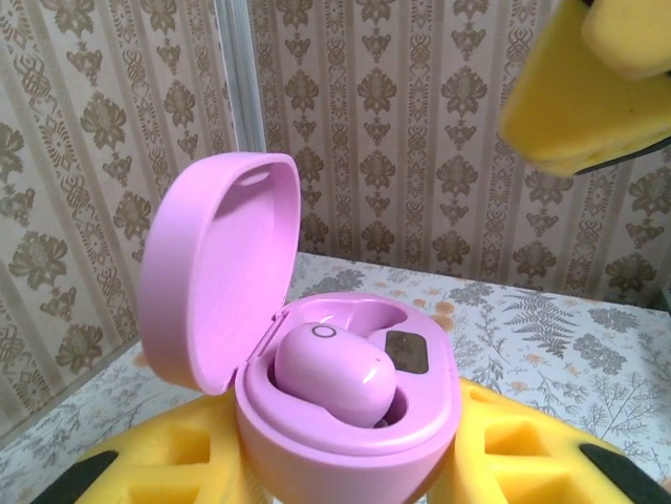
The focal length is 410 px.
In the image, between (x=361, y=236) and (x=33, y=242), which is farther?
(x=361, y=236)

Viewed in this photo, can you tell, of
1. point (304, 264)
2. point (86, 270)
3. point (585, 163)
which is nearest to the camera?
point (585, 163)

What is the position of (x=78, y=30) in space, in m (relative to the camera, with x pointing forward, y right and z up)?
(0.491, -0.317, 0.269)

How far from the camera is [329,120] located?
73.1 centimetres

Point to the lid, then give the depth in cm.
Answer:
(215,273), 8.7 cm

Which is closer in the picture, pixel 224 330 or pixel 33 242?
pixel 224 330

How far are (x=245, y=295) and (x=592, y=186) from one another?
0.656 metres

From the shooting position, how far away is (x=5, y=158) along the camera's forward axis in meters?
0.442

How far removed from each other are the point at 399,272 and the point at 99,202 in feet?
1.563

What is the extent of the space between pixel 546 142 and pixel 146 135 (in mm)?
617

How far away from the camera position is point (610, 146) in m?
0.113

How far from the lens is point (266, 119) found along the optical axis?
78.2 cm

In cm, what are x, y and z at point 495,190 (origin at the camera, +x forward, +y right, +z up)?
(66.8, 25.6, 10.2)

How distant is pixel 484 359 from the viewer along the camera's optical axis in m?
0.523

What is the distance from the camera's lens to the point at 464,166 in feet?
2.201

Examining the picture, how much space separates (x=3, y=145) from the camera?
0.438 m

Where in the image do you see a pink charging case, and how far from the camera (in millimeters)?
(346, 442), 63 millimeters

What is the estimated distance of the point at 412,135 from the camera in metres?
0.684

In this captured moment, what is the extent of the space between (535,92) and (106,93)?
1.902ft
